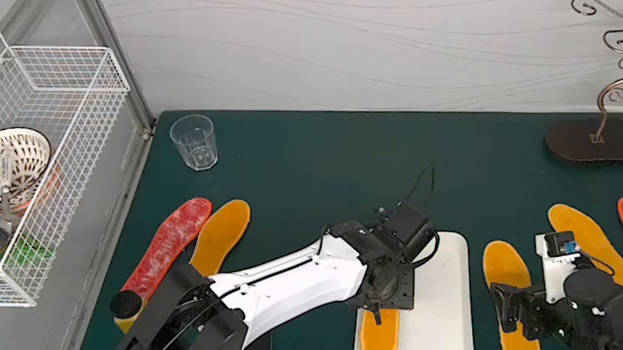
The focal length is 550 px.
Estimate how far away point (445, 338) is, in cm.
91.2
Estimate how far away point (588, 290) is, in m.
0.631
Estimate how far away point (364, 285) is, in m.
0.634
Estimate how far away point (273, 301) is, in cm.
51.6
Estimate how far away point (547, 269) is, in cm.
73.8
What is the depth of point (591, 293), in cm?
62.1
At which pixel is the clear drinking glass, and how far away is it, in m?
(193, 134), 1.159 m
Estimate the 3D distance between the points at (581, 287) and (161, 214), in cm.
78.8
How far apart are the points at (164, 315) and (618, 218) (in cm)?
87.2
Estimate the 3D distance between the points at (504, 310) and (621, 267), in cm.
36.4
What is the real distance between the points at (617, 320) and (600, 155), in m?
0.622
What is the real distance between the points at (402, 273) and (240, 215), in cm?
40.4
